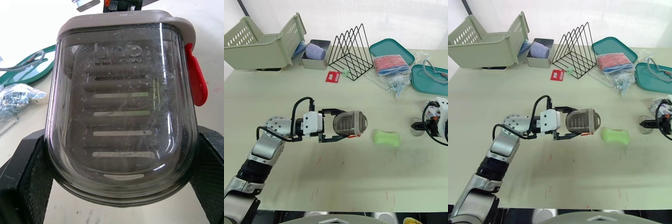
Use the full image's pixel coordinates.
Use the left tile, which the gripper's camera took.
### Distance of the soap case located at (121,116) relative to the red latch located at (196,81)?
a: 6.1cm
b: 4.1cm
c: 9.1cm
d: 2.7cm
b: 4.1cm

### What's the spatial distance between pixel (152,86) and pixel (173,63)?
1.5cm

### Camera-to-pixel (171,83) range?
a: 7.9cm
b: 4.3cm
a: 7.9cm

